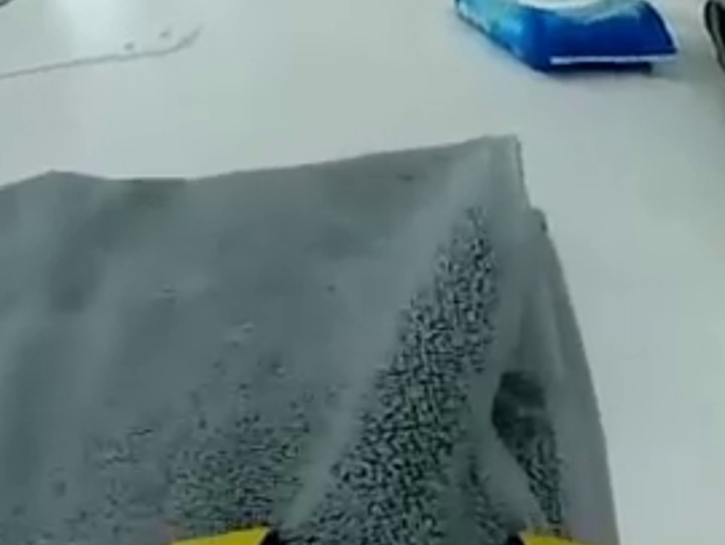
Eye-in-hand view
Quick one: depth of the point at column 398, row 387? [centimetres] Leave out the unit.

11.4

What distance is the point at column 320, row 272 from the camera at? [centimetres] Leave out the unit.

15.6

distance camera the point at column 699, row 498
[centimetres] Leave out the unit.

12.3

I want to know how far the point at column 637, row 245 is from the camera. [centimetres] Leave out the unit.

20.0

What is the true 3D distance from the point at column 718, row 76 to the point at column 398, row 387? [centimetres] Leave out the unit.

35.9

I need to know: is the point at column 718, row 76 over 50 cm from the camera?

No.

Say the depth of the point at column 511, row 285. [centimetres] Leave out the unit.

12.6

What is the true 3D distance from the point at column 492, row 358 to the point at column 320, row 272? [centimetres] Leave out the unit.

5.9

